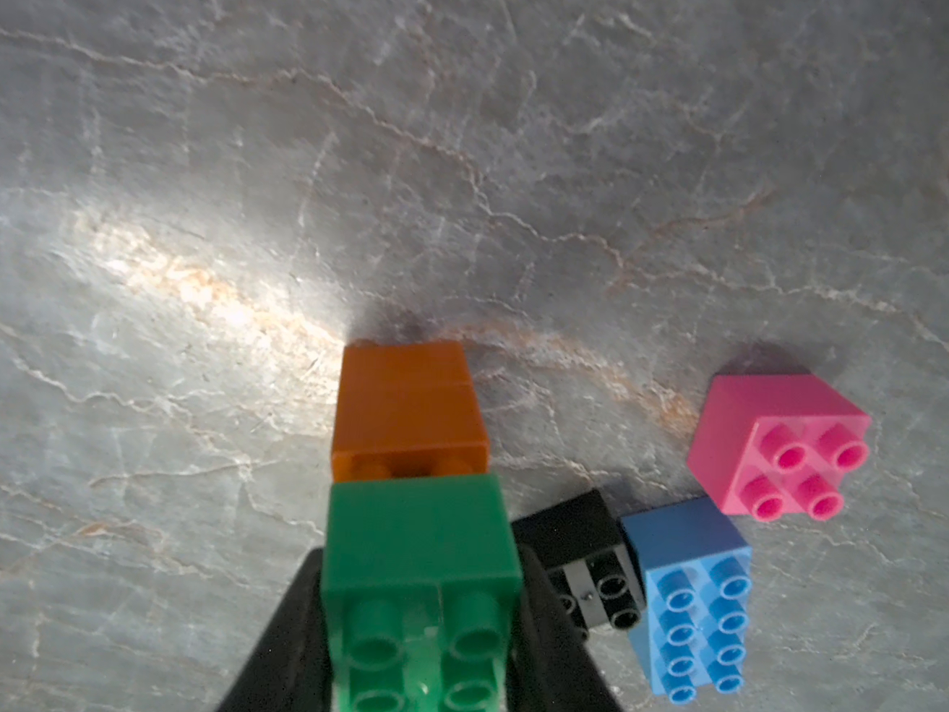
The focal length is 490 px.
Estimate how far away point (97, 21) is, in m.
0.094
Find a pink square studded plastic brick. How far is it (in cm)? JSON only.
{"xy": [778, 441], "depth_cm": 12.4}
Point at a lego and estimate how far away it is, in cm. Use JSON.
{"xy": [686, 541], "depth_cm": 15.0}
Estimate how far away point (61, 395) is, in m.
0.127
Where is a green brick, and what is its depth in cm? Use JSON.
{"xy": [421, 562], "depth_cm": 7.7}
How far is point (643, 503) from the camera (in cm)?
16.0
